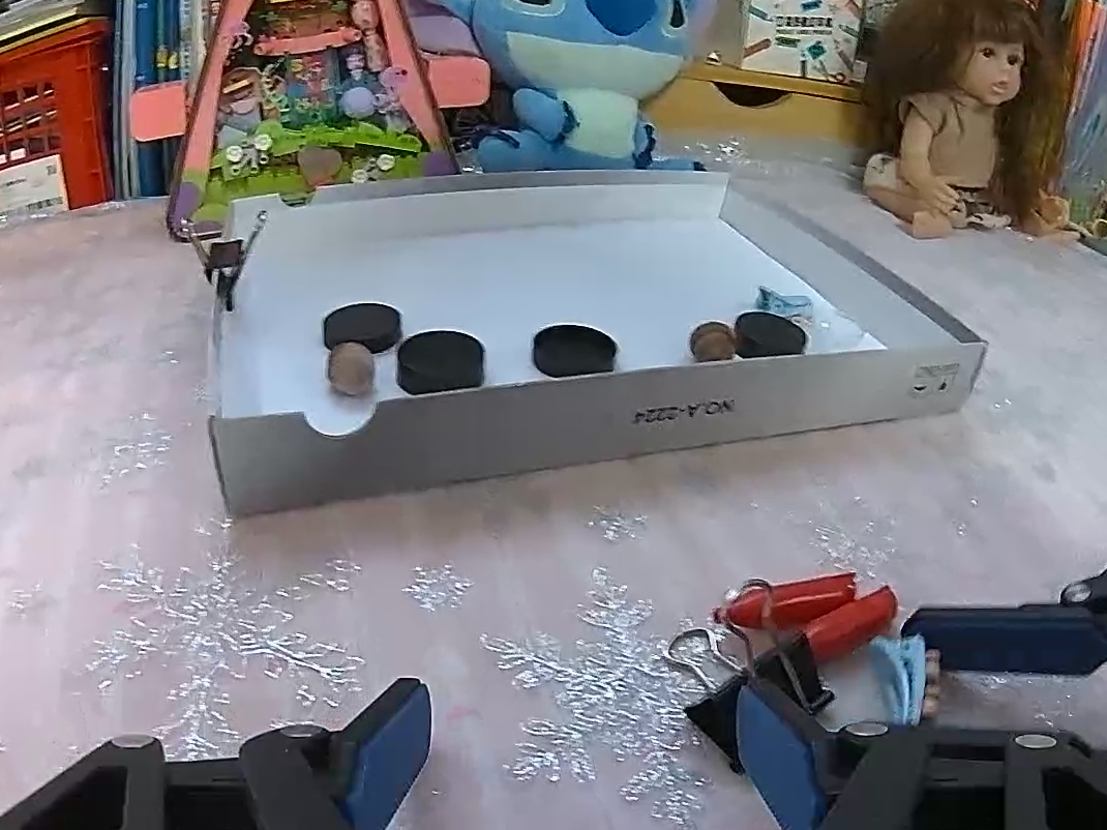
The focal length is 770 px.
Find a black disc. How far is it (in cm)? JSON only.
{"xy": [568, 348], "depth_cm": 30.2}
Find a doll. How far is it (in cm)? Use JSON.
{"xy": [964, 71], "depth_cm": 50.3}
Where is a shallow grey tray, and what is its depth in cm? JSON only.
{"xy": [642, 259], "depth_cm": 40.2}
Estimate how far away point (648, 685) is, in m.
0.19
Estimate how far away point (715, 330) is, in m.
0.31
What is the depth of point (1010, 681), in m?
0.20
